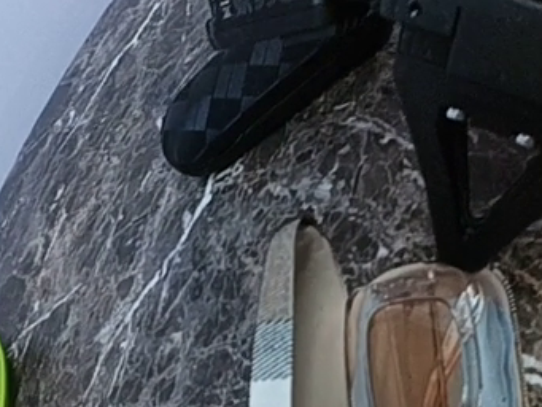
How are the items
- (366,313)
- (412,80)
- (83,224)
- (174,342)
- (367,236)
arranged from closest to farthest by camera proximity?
(412,80) → (366,313) → (367,236) → (174,342) → (83,224)

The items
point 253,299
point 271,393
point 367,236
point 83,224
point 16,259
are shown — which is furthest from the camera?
point 16,259

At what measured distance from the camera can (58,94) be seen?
0.60 metres

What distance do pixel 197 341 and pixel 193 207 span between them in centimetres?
8.8

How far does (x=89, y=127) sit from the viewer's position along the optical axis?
0.49 m

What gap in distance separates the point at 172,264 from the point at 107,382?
81mm

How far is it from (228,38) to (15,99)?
1.715ft

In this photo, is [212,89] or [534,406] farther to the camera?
[212,89]

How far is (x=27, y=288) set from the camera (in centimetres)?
42.3

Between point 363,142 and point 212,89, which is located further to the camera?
point 212,89

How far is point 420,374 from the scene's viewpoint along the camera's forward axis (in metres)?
0.16

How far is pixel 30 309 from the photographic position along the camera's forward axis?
0.40 m

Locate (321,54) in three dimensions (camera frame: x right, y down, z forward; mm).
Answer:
(26, -79, 282)

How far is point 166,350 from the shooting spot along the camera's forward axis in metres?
0.28

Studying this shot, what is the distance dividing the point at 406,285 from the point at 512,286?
4.2 cm

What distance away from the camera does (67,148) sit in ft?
1.64

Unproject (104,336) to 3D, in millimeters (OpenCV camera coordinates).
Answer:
(-106, 81, 325)

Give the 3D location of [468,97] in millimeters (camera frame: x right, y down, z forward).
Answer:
(53, -30, 140)

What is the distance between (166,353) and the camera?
28.3cm

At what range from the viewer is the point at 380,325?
17.5 centimetres

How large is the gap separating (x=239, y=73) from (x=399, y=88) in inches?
6.29

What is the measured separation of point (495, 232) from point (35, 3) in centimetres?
63.1

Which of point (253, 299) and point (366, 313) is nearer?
point (366, 313)
